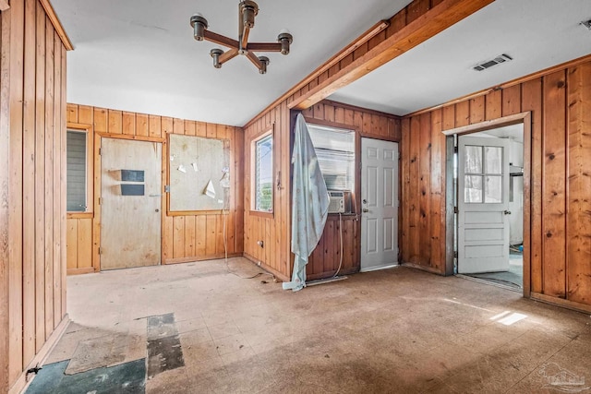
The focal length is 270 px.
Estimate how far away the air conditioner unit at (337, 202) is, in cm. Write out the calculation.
Opposite edges: (336, 190), (336, 213)
Real size ≈ 32.3 cm
Apparent size = 213 − 190 = 23 px
Depth = focal length × real size / apparent size = 270 × 32.3 / 23 = 379.2 cm
